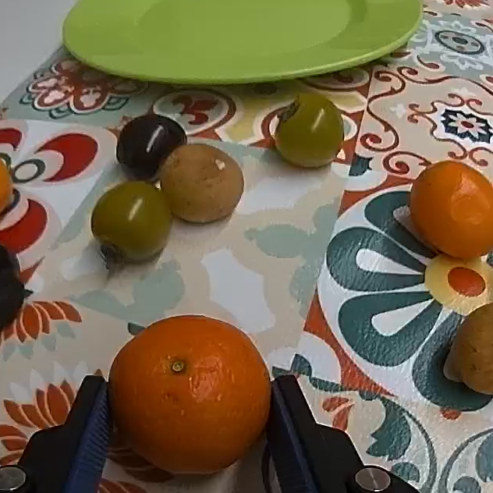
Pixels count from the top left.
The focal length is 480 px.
If this photo were flipped horizontally, left to right, would the mandarin @ (456, 208) be on the left or right side of the big orange @ (188, 388)?
(a) right (b) left
(b) left
To decrease the gap between the big orange @ (188, 388) and the mandarin @ (456, 208) by moving only the big orange @ (188, 388), do I sweep it right or left in the image?
(a) left (b) right
(b) right
